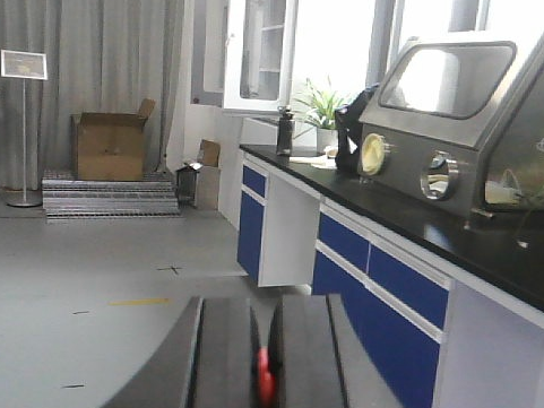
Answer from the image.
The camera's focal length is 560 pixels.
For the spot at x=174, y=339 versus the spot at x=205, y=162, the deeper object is the spot at x=205, y=162.
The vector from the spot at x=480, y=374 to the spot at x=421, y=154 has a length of 0.7 m.
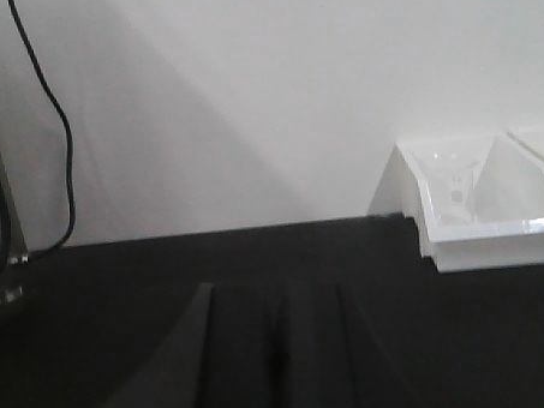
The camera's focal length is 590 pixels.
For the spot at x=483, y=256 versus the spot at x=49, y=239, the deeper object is the spot at x=49, y=239.
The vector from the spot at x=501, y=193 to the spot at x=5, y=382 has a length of 0.7 m.
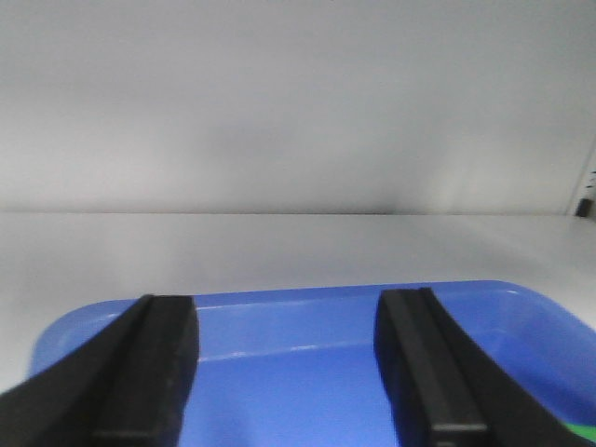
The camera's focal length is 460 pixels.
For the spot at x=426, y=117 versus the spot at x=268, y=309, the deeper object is the spot at x=426, y=117.
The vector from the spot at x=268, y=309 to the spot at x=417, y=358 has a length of 0.2 m.
